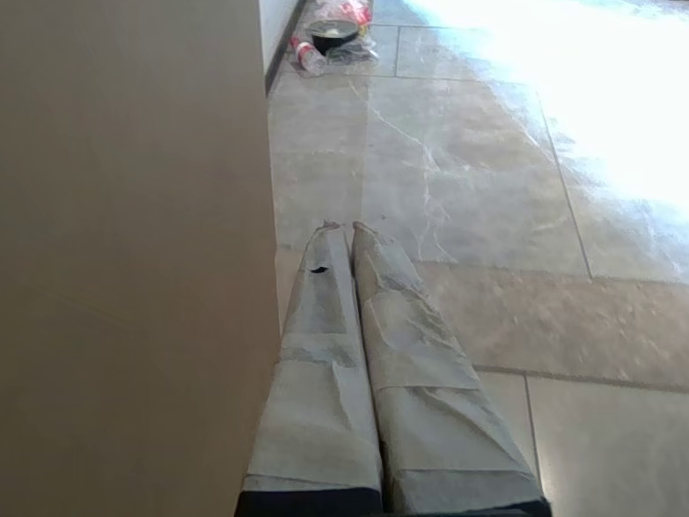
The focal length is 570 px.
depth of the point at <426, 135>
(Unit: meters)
1.50 m
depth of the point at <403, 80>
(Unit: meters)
1.74 m
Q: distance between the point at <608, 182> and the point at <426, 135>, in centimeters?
44 cm
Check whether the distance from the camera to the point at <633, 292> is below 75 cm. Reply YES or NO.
NO
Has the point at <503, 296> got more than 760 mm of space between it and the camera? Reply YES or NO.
YES
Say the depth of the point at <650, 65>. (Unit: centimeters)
184 cm
